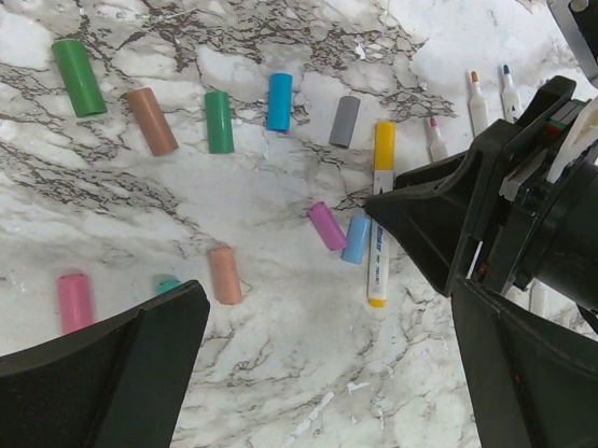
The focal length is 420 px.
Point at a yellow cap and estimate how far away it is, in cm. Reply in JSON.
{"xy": [384, 149], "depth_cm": 27.2}
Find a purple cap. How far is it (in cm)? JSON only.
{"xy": [321, 217], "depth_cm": 25.5}
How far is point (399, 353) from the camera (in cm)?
31.6
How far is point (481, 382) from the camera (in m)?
0.120
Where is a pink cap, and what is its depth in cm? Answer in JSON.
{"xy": [72, 287], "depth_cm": 19.1}
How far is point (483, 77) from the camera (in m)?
0.322
